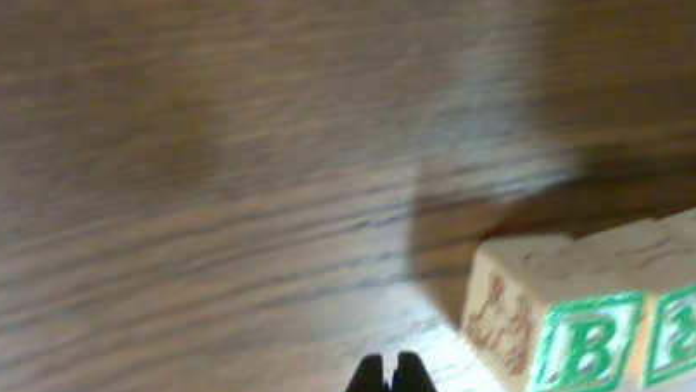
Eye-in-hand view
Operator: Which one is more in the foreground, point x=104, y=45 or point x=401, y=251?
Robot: Point x=104, y=45.
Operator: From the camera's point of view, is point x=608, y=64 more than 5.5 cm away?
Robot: Yes.
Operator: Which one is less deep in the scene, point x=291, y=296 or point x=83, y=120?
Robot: Point x=83, y=120.
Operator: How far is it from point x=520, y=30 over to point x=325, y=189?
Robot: About 5.8 cm.
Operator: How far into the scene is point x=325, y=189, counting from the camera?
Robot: About 12.5 cm.
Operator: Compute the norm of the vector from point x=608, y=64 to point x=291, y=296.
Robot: About 9.7 cm.
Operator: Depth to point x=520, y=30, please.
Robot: About 12.6 cm.
